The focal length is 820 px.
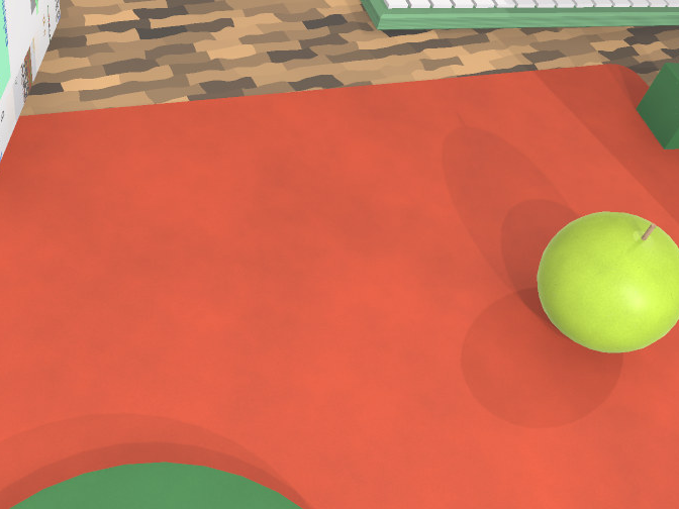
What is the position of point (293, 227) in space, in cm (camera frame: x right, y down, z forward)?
(-2.6, -1.5, 46.4)

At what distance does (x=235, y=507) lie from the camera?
33.3cm

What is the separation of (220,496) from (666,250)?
25.0 cm

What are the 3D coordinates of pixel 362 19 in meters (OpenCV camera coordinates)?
(0.017, -0.179, 0.624)

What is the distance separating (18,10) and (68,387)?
0.21 meters

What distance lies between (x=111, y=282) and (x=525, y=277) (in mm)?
235

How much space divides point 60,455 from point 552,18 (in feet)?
1.69

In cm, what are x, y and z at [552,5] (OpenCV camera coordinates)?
(17.2, -20.2, 66.9)

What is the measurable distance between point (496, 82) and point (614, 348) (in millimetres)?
252

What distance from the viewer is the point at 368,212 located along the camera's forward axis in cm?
48.6

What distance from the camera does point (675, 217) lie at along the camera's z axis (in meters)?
0.55

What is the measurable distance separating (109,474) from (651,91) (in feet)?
1.55

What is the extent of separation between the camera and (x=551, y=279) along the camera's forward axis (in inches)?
16.84

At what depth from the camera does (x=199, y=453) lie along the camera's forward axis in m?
0.36

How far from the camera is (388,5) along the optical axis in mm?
615

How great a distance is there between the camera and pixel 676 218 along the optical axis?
1.793 feet

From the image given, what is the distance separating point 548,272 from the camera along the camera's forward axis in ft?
1.42

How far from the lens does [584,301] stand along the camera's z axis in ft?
1.35
